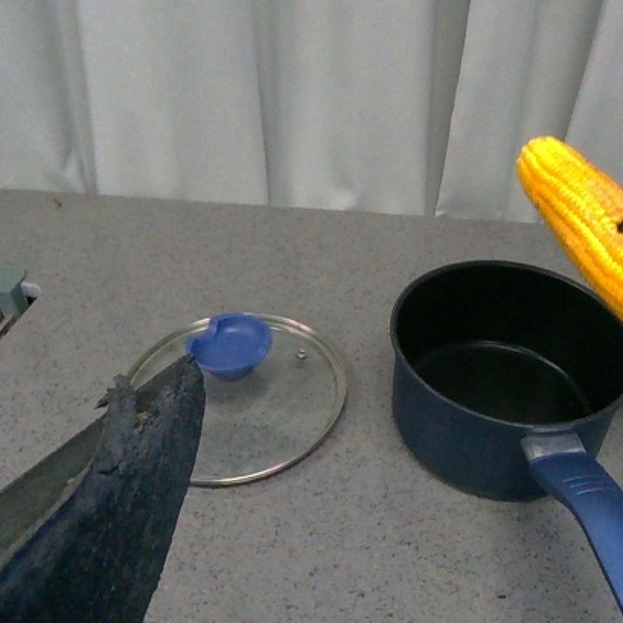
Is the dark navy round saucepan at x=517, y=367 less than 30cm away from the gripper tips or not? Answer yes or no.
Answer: No.
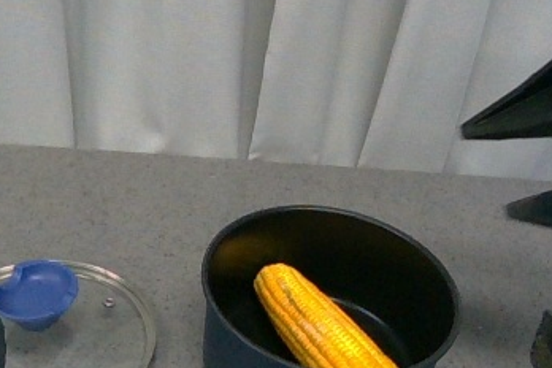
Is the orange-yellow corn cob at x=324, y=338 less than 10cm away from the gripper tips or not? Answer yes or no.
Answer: No.
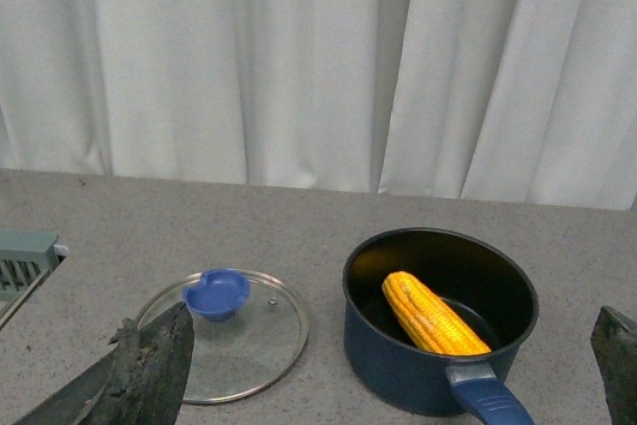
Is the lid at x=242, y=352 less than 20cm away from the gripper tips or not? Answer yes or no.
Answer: No.
